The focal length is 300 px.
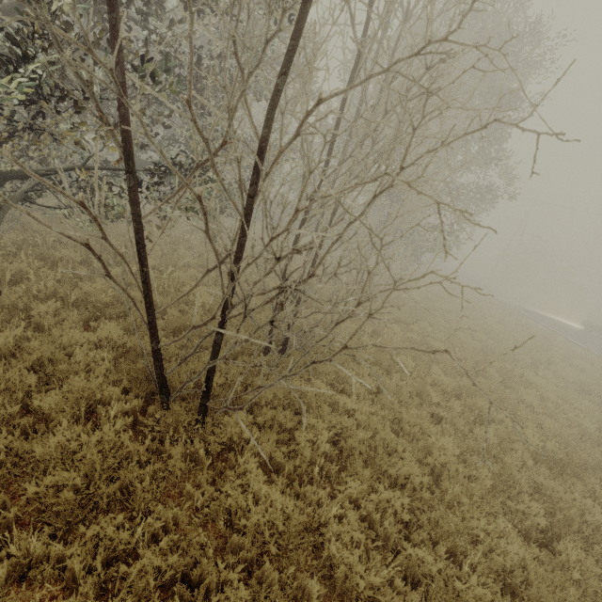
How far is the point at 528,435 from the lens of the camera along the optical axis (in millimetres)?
6926

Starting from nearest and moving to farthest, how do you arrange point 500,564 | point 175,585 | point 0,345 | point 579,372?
point 175,585, point 500,564, point 0,345, point 579,372

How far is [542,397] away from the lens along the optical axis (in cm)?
961

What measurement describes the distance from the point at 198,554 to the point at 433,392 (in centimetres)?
612

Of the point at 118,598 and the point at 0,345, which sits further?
the point at 0,345

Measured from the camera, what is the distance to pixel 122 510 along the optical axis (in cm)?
368

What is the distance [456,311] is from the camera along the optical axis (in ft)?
54.1

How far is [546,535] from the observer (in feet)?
16.2

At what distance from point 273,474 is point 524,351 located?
567 inches

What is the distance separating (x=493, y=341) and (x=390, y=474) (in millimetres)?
11499

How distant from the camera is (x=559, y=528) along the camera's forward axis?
4.86m

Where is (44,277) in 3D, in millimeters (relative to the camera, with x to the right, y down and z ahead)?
(-5735, -516, 6734)

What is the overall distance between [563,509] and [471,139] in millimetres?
15628

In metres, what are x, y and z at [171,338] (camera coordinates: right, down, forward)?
(-2.92, 0.84, 6.79)

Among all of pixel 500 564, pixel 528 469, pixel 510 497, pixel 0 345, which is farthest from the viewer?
pixel 528 469

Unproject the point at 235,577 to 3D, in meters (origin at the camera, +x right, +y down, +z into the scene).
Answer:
(-0.63, 2.66, 2.90)

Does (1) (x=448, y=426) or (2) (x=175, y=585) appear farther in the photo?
(1) (x=448, y=426)

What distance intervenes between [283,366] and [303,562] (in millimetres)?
3622

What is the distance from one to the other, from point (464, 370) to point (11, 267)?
9.49 m

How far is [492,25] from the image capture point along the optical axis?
42.7 ft

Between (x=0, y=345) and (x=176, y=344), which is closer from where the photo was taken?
(x=0, y=345)

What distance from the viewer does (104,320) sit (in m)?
6.72

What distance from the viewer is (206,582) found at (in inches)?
120
